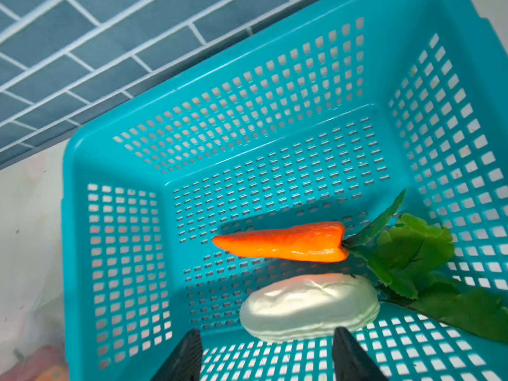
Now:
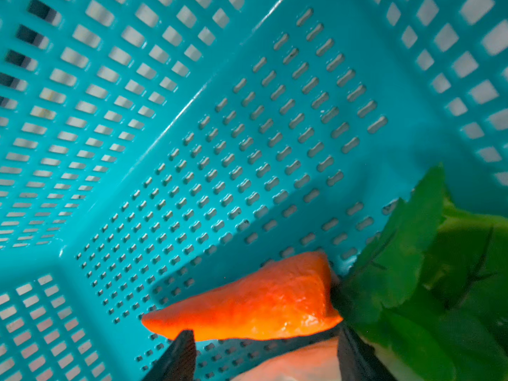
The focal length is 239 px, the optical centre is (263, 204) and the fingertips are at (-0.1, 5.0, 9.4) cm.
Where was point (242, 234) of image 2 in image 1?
[295, 209]
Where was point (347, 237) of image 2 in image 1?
[353, 227]
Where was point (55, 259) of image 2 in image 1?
[160, 187]
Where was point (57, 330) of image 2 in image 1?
[149, 227]
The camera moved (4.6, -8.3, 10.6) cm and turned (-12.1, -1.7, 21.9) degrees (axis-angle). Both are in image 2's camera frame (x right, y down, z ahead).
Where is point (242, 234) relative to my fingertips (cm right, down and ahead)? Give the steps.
In image 1: (295, 209)
Lens distortion: small
Corrected for the turn = (295, 209) rotated by (12.1, 1.7, -21.9) degrees = (293, 145)
Parallax in y = 145 - 234 = -89 px
Pixels from centre = 145 - 204 = -59 px
Depth = (focal length * move down - pixels from centre * move ahead) / parallax = (239 * (-8.3) - (-59) * 10.6) / (-89) = (-1983.7 - (-625.4)) / (-89) = -1358.3 / (-89) = 15.3 cm
Right of the camera = (x - centre x) * depth / focal length = (242 - 263) * 15.3 / 239 = -1.3 cm
Down from the camera = (y - centre y) * depth / focal length = (234 - 204) * 15.3 / 239 = 1.9 cm
Offset = (right, down, depth) - fingertips = (-1.3, 1.9, 15.3) - (-0.1, 5.0, 9.4) = (-1.2, -3.1, 5.9) cm
Between the fingers? no
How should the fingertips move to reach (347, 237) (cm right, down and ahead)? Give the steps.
In image 1: (353, 227)
Lens distortion: small
Corrected for the turn = (353, 227) rotated by (12.1, 1.7, -21.9) degrees = (355, 140)
Parallax in y = 140 - 237 = -97 px
Pixels from centre = 140 - 204 = -64 px
Depth = (focal length * move down - pixels from centre * move ahead) / parallax = (239 * (-8.3) - (-64) * 10.6) / (-97) = (-1983.7 - (-678.4)) / (-97) = -1305.3 / (-97) = 13.5 cm
Right of the camera ~ 4.7 cm
Down from the camera ~ 1.7 cm
Offset = (right, down, depth) - fingertips = (4.7, 1.7, 13.5) - (-0.1, 5.0, 9.4) = (4.8, -3.3, 4.1) cm
Between the fingers? no
